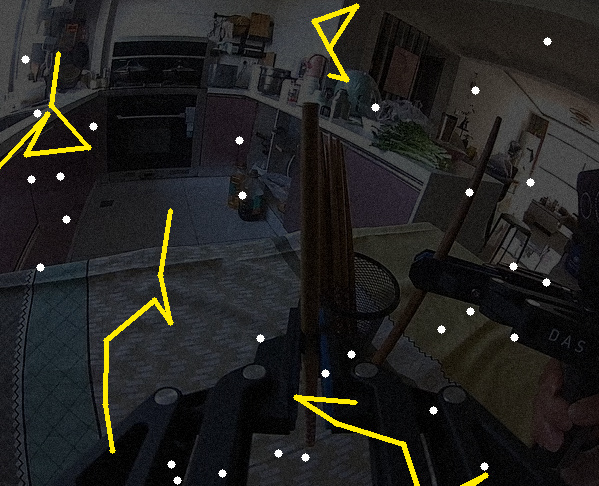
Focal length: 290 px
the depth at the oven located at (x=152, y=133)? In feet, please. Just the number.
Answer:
6.5
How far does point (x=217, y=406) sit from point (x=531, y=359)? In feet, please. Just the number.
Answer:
1.5
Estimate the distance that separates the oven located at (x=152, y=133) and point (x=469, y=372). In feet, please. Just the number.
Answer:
8.0
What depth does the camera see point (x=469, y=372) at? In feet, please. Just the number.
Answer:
0.9
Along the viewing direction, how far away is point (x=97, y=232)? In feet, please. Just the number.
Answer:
4.8
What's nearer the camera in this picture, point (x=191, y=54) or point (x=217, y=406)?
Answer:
point (x=217, y=406)
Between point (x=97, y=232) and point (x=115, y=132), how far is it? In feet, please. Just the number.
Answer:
2.9
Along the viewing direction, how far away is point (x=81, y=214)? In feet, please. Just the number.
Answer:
4.8
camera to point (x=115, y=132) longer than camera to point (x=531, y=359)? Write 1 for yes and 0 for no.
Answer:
1
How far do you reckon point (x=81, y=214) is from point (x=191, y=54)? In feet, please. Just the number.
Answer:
5.5
